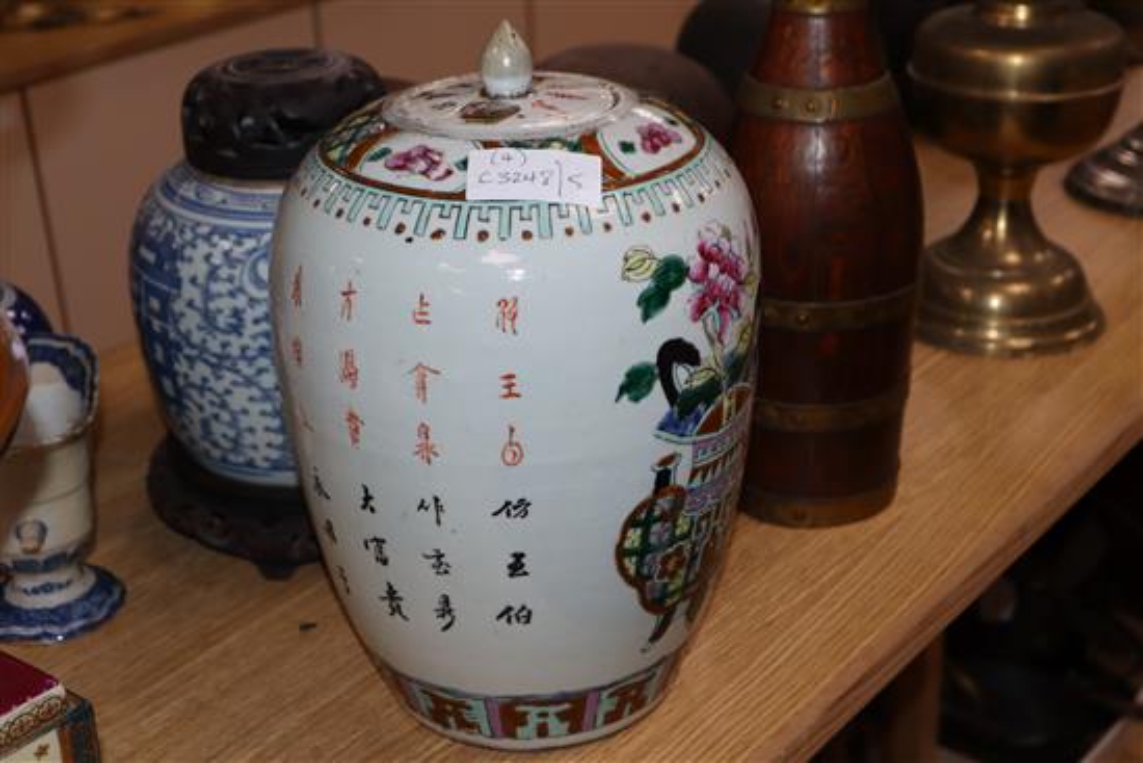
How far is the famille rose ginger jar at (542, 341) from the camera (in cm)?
73.3
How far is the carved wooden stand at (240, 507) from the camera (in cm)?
94.6
